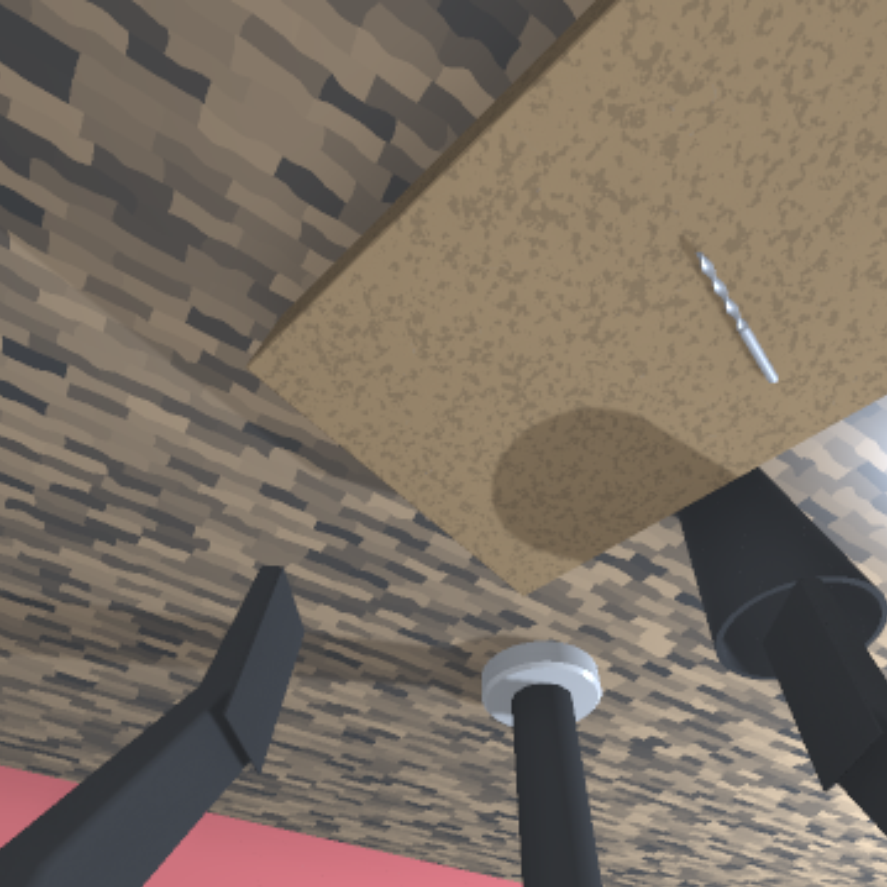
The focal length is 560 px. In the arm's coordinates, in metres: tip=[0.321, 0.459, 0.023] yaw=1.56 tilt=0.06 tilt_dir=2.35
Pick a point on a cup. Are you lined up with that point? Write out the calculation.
Cup: pixel (759, 559)
Spot straight below the gripper: (505, 368)
Error right in the image ≈ 0.112 m
Error up in the image ≈ -0.078 m
Image right, in the arm's axes = (cos(yaw), sin(yaw)) = (cos(1.56), sin(1.56)) = (0.011, 1.000)
Image up, in the arm's axes = (-sin(yaw), cos(yaw)) = (-1.000, 0.011)
Move = error right · image right + error up · image up = 0.112 · (0.011, 1.000) + (-0.078) · (-1.000, 0.011) = (0.079, 0.111) m
Target = tip + move = (0.321, 0.459) + (0.079, 0.111) = (0.400, 0.570) m
Distance to move = √(0.079² + 0.111²) = 0.136 m
Lined up (within 0.02 m)? 0.136 ≥ 0.02, so no
